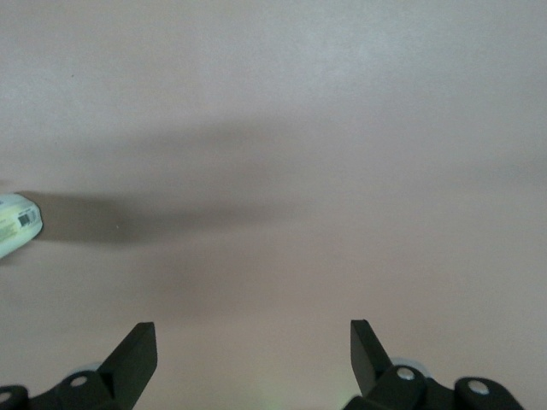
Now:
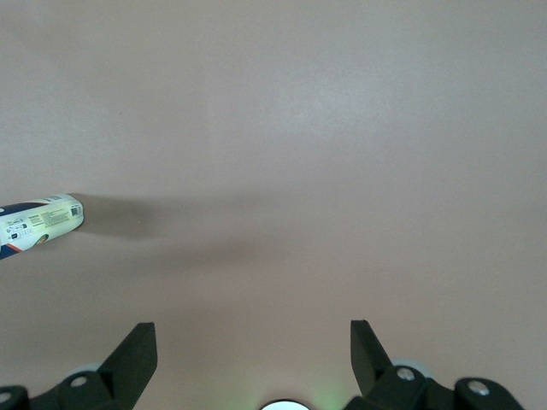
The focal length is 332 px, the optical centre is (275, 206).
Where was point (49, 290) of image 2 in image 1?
[13, 311]
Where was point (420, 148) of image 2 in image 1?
[510, 119]
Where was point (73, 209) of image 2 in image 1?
[23, 217]
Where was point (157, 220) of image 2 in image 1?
[141, 224]
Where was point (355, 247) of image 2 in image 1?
[406, 253]
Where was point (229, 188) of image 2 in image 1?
[236, 180]
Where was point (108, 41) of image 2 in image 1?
out of view
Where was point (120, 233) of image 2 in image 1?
[94, 241]
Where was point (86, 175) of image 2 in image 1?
[37, 166]
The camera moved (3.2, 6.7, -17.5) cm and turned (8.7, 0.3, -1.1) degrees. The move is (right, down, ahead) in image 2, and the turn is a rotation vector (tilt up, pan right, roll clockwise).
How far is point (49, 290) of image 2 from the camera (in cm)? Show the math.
In image 1: (13, 311)
Lens distortion: small
Without the rotation = (13, 311) rotated by (-8.7, -0.3, 1.1) degrees = (-9, 365)
Shift in y = 365 - 290 = 75 px
Pixels from centre = 365 - 206 = 159 px
Depth = (focal length * move down - pixels from centre * move ahead) / shift = (332 * 6.7 - 159 * (-17.5)) / 75 = (2224.4 - (-2782.5)) / 75 = 5006.9 / 75 = 66.8 cm
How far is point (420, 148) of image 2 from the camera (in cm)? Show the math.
In image 1: (510, 119)
Lens distortion: small
Without the rotation = (510, 119) rotated by (-8.7, -0.3, 1.1) degrees = (502, 176)
Shift in x = 502 - 420 = 82 px
Pixels from centre = 502 - 275 = 227 px
Depth = (focal length * move right - pixels from centre * move ahead) / shift = (332 * 3.2 - 227 * (-17.5)) / 82 = (1062.4 - (-3972.5)) / 82 = 5034.9 / 82 = 61.4 cm
